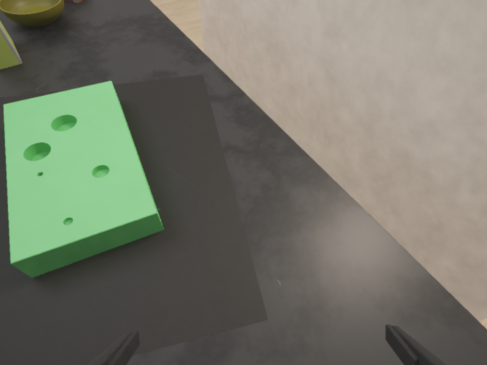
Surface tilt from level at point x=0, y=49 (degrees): 90
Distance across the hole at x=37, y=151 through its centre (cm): 2.3
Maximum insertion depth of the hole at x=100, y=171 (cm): 0.6
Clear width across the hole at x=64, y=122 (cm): 2.4
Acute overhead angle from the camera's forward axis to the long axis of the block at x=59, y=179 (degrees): 24
